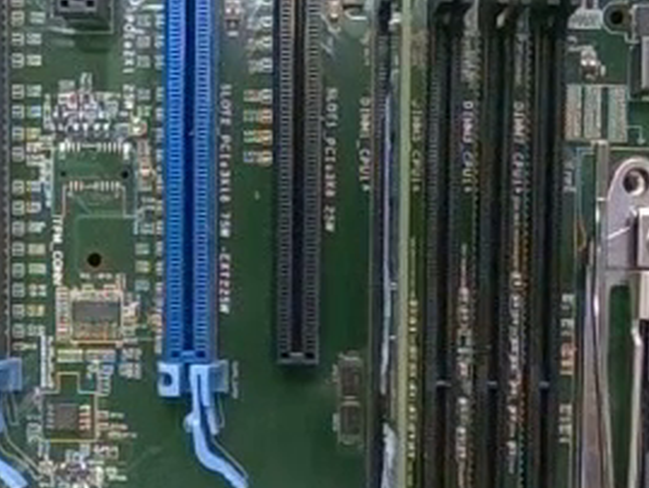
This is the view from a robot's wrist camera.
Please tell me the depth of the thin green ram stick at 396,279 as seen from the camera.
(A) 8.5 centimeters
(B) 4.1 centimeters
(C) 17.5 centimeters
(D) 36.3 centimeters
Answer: C
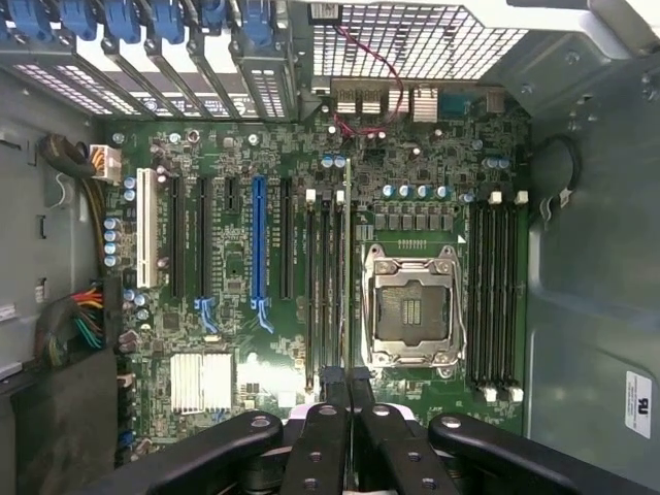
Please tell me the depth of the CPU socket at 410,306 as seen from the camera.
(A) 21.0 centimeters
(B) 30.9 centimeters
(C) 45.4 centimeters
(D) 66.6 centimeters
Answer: B
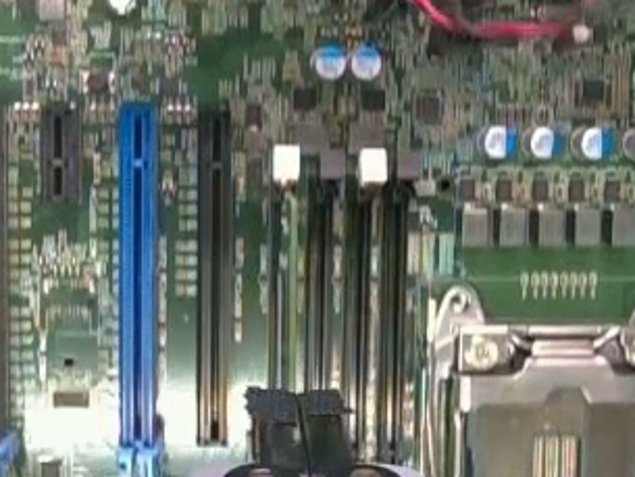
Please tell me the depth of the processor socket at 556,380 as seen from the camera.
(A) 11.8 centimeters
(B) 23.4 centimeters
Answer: B
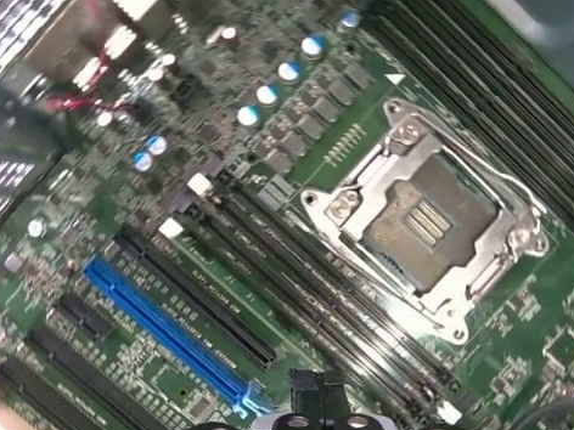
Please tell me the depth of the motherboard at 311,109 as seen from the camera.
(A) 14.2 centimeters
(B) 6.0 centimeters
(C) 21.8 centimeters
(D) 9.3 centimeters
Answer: C
